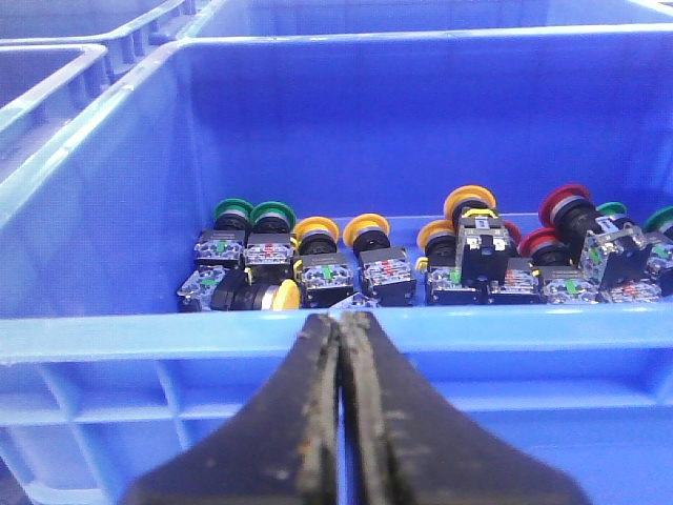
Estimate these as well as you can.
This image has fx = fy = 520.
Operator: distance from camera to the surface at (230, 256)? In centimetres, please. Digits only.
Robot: 37.1
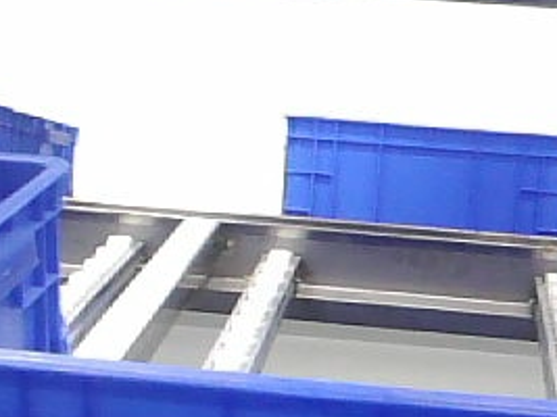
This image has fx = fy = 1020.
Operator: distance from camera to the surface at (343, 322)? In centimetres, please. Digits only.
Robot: 105.7
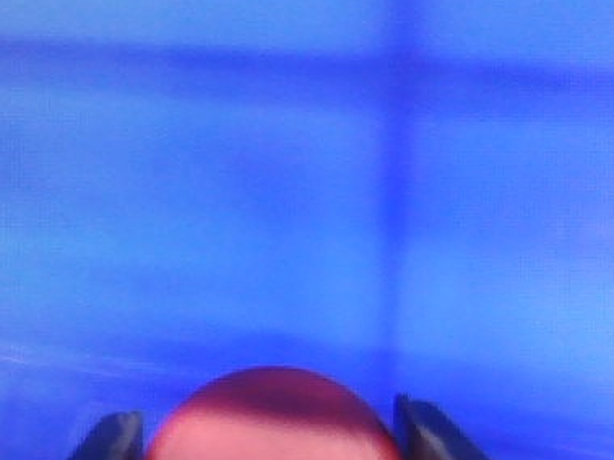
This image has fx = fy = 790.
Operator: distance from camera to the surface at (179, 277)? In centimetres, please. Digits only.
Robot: 11.9
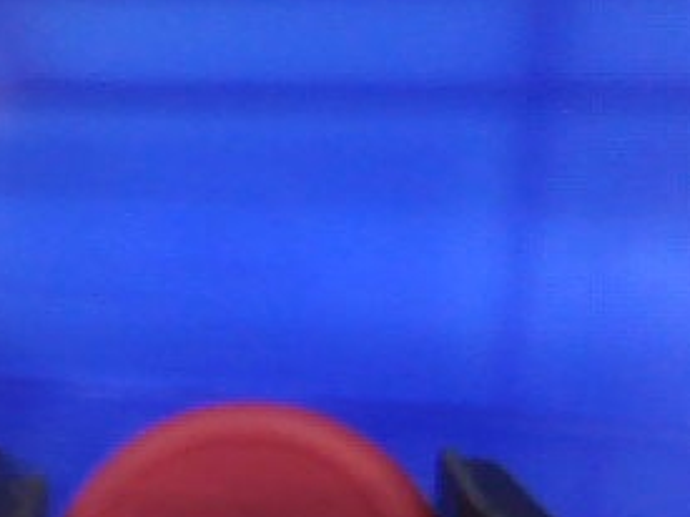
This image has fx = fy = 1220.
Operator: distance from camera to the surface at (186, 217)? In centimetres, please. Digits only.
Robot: 19.2
